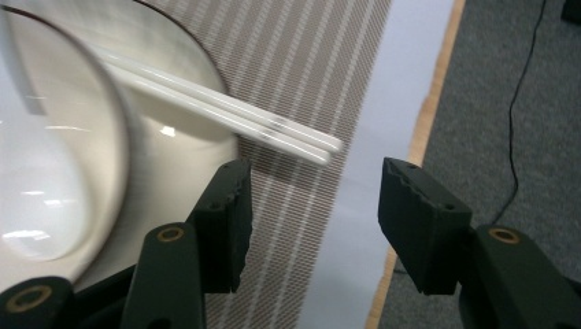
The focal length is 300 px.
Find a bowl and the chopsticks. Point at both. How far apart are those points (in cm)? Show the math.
Bowl: pixel (60, 152), depth ~ 15.3 cm
Chopsticks: pixel (226, 111), depth ~ 13.8 cm
Gap in the image plane ~ 9.1 cm
Depth gap = 15.3 - 13.8 = 1.5 cm
Straight-line distance = sqrt(gap in the image plane**2 + depth gap**2) = sqrt(9.1**2 + 1.5**2) = 9.2 cm
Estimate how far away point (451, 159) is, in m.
0.84
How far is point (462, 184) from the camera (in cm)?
82.7
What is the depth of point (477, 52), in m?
0.90
